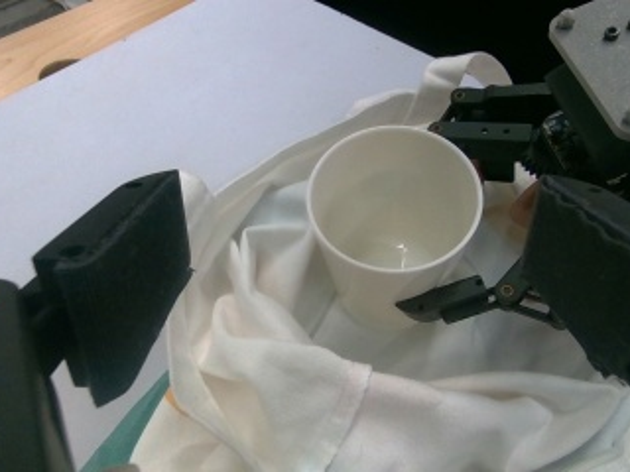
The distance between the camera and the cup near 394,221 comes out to 25.7 centimetres.
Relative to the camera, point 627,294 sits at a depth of 6.9 centimetres.
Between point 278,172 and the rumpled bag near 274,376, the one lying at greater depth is point 278,172.
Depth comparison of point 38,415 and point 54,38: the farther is point 54,38.
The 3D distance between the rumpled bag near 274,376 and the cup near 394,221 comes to 12.8 centimetres.
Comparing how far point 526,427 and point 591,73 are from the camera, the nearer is point 591,73.
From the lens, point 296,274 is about 21.3 centimetres away.
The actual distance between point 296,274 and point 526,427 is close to 12.4 centimetres.
